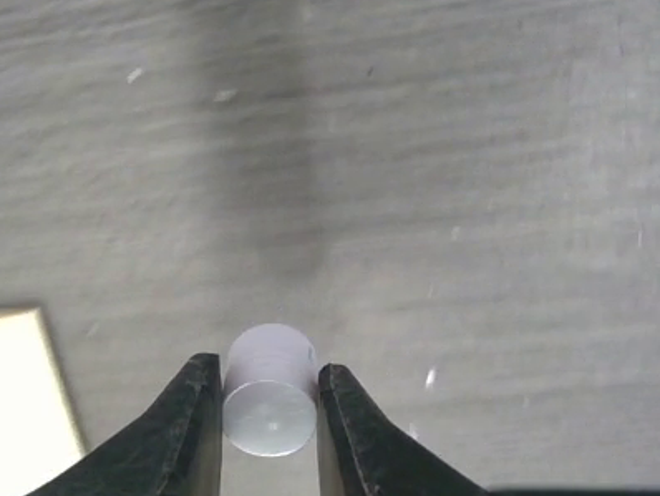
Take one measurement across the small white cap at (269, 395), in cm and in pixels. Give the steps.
Actual size ≈ 2.7 cm
Edge pixels: (268, 455), (272, 324)
Apparent size = √((272 - 268)² + (455 - 324)²) = 131 px
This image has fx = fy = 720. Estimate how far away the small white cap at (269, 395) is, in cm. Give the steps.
Depth = focal length × actual size / apparent size = 720 × 2.7 / 131 = 14.8 cm
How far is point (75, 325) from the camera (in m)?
0.199
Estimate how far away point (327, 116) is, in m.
0.167
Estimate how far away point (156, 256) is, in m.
0.187
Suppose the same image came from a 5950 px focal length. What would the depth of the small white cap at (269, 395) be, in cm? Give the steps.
Depth = focal length × actual size / apparent size = 5950 × 2.7 / 131 = 122.6 cm
